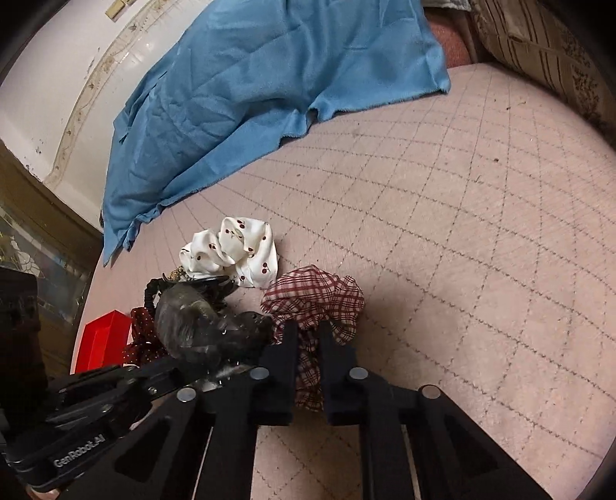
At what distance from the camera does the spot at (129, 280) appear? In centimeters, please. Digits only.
39.5
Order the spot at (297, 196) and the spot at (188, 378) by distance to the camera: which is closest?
spot at (188, 378)
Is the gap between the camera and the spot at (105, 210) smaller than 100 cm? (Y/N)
Y
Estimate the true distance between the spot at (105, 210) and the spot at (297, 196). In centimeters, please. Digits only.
71.6
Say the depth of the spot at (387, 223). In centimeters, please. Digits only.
17.0
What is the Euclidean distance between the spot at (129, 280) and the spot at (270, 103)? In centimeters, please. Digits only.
43.7
